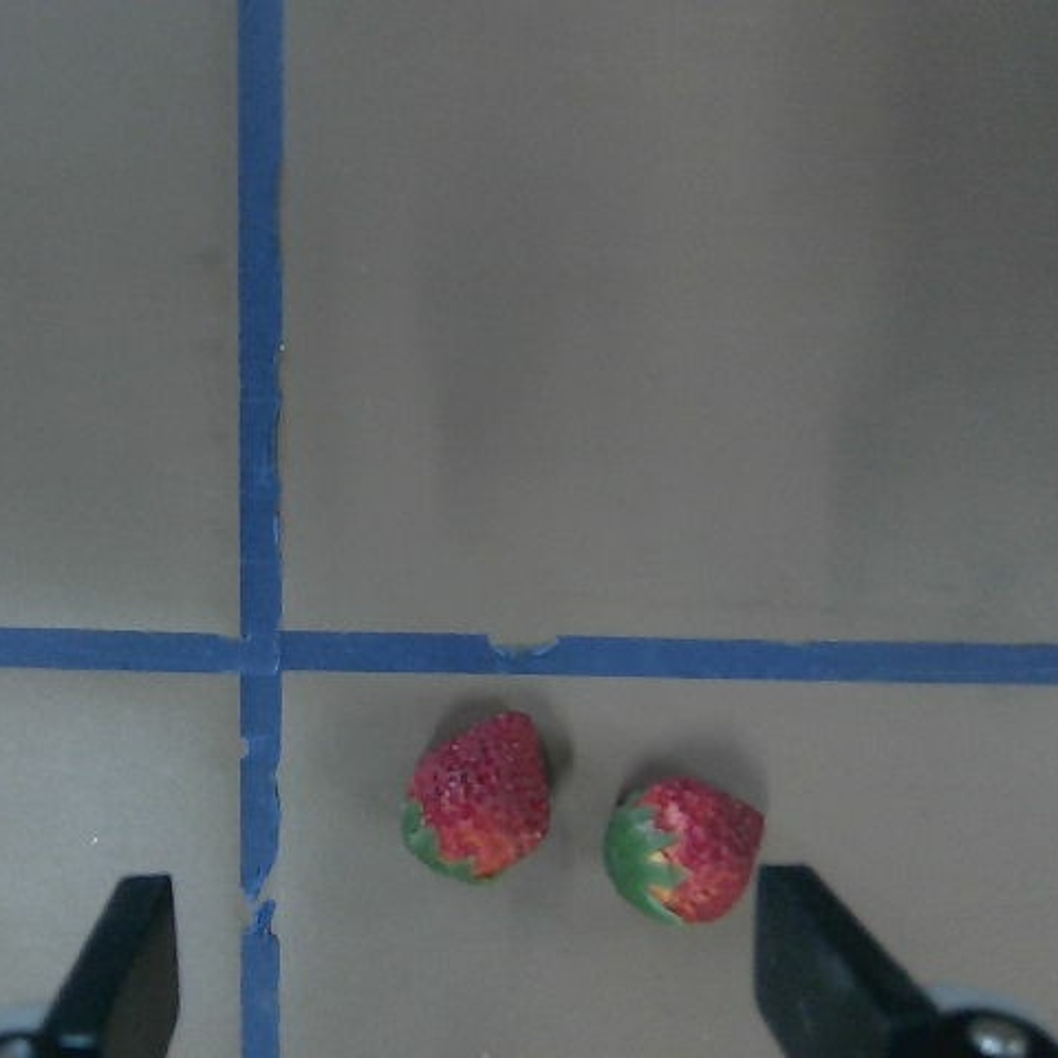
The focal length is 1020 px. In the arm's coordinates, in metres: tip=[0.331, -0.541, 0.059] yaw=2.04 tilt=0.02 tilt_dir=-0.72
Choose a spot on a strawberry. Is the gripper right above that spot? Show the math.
Strawberry: pixel (479, 792)
Where the gripper would land: (445, 763)
Error right in the image ~ 0.007 m
Error up in the image ~ -0.005 m
Image right, in the arm's axes = (cos(yaw), sin(yaw)) = (cos(2.04), sin(2.04)) = (-0.452, 0.892)
Image up, in the arm's axes = (-sin(yaw), cos(yaw)) = (-0.892, -0.452)
Move = error right * image right + error up * image up = 0.007 * (-0.452, 0.892) + (-0.005) * (-0.892, -0.452) = (0.001, 0.009) m
Goal = tip + move = (0.331, -0.541) + (0.001, 0.009) = (0.332, -0.532) m
Distance to move = sqrt(0.001**2 + 0.009**2) = 0.009 m
Lined up (within 0.02 m)? 0.009 < 0.02, so yes
